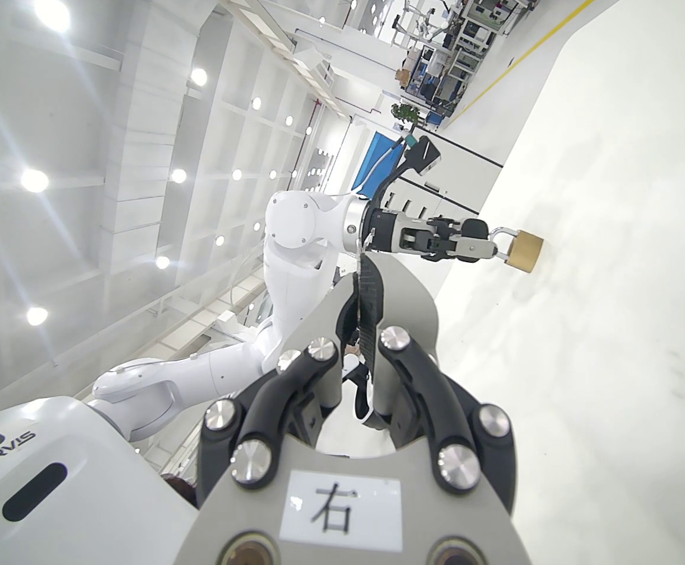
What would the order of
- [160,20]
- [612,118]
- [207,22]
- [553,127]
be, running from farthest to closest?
1. [207,22]
2. [160,20]
3. [553,127]
4. [612,118]

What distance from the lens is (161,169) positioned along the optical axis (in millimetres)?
3337

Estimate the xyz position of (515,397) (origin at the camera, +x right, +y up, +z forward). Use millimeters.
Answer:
(175, -115, 281)

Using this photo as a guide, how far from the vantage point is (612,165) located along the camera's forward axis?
257 millimetres

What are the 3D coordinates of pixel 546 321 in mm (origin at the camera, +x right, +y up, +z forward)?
(205, -39, 275)

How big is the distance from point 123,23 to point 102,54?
359 millimetres

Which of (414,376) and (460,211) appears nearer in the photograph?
(414,376)

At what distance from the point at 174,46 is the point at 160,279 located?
301.1 centimetres

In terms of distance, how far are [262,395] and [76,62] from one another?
3710 millimetres

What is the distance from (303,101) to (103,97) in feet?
12.40

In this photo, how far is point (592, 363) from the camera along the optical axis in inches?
8.21

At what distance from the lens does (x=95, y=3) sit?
6.642ft

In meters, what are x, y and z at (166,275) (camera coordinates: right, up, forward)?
(-2.684, 0.124, 4.271)

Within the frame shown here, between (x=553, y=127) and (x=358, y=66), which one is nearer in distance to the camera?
(x=553, y=127)

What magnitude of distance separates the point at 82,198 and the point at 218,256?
99.56 inches

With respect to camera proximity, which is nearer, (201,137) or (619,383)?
(619,383)

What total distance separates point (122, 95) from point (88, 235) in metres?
1.56

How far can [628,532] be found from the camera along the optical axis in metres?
0.14

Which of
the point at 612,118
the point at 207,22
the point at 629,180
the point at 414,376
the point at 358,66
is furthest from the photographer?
the point at 358,66

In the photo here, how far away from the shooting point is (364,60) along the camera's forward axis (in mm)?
4152

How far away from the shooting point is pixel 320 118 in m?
5.67

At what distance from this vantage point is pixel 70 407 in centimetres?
37.6

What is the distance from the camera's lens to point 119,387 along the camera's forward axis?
0.48 metres
